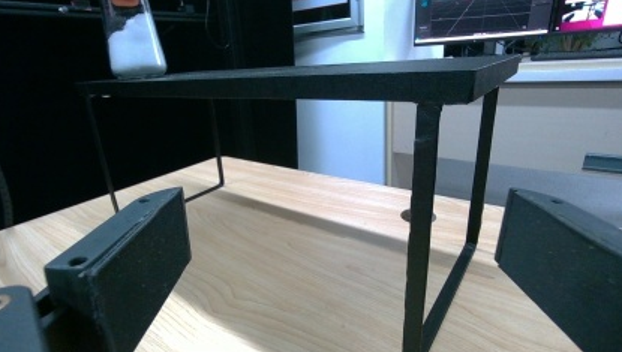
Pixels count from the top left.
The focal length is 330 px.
[INFO] measured depth of the jar located at x=135, y=42: 0.316 m
[INFO] pixel x=240, y=119 depth estimate: 1.089 m
[INFO] pixel x=328, y=26 depth from viewpoint: 1.116 m
[INFO] pixel x=432, y=306 → pixel x=240, y=119 length: 0.943 m
[INFO] range to pixel x=319, y=84: 0.169 m
[INFO] pixel x=471, y=75-pixel x=462, y=298 closer to camera: pixel x=471, y=75
